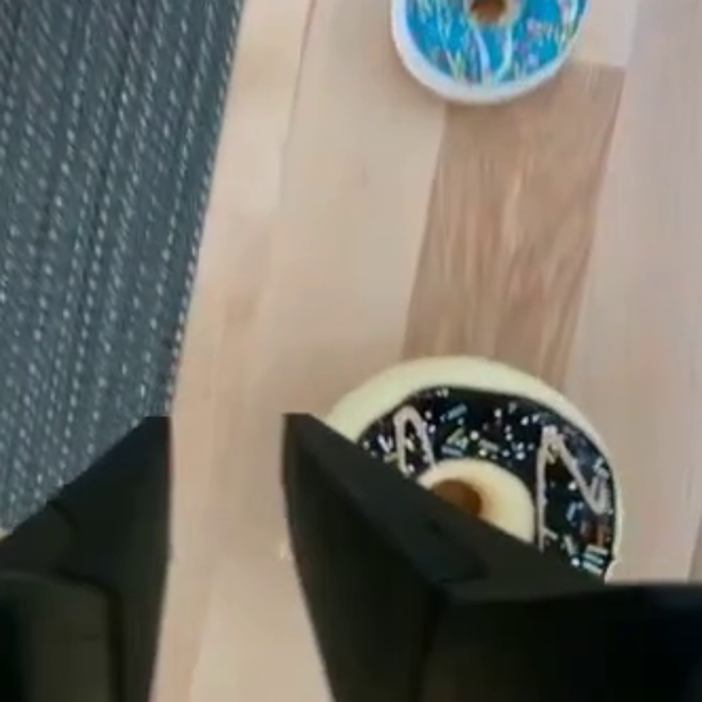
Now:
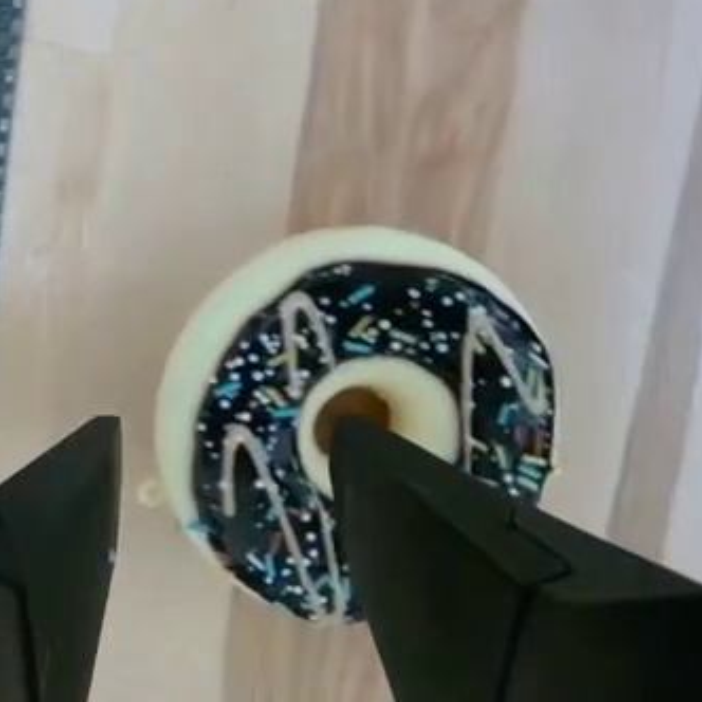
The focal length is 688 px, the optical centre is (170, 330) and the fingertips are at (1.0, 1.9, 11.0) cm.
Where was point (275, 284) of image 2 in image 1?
[391, 399]
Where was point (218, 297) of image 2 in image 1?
[346, 405]
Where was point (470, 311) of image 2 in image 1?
[544, 429]
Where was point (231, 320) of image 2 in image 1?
[357, 423]
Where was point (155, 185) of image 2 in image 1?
[301, 313]
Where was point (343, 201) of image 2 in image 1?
[448, 332]
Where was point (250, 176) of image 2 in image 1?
[374, 311]
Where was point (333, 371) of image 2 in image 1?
[432, 467]
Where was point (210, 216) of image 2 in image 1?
[342, 339]
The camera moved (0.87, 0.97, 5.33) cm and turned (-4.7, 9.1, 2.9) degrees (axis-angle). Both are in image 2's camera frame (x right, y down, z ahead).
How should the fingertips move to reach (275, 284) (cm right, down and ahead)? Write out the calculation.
Same point in image 1: (391, 399)
Lens distortion: small
Corrected for the turn = (391, 399) rotated by (4.7, -9.1, -2.9) degrees = (276, 333)
Parallax in y = 333 − 284 = 49 px
Pixels from centre = 333 − 330 = 3 px
Depth = (focal length × move down − pixels from centre × move ahead) ÷ parallax = (688 × 0.97 − 3 × 5.33) ÷ 49 = (667.36 − 15.99) ÷ 49 = 651.37 ÷ 49 = 13.3 cm
Right of the camera = (x − centre x) × depth ÷ focal length = (275 − 170) × 13.3 ÷ 688 = 2.0 cm
Down from the camera = (y − centre y) × depth ÷ focal length = (284 − 330) × 13.3 ÷ 688 = -0.9 cm
Offset = (right, down, depth) − fingertips = (2.0, -0.9, 13.3) − (1.0, 1.9, 11.0) = (1.0, -2.8, 2.3) cm
Between the fingers? no
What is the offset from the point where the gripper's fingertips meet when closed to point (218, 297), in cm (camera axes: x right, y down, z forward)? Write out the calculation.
Same point in image 1: (346, 405)
Lens distortion: small
Corrected for the turn = (346, 405) rotated by (4.7, -9.1, -2.9) degrees = (235, 341)
Parallax in y = 341 − 297 = 44 px
Pixels from centre = 341 − 330 = 11 px
Depth = (focal length × move down − pixels from centre × move ahead) ÷ parallax = (688 × 0.97 − 11 × 5.33) ÷ 44 = (667.36 − 58.63) ÷ 44 = 608.73 ÷ 44 = 13.8 cm
Right of the camera = (x − centre x) × depth ÷ focal length = (218 − 170) × 13.8 ÷ 688 = 1.0 cm
Down from the camera = (y − centre y) × depth ÷ focal length = (297 − 330) × 13.8 ÷ 688 = -0.7 cm
Offset = (right, down, depth) − fingertips = (1.0, -0.7, 13.8) − (1.0, 1.9, 11.0) = (0.0, -2.6, 2.8) cm
Between the fingers? no
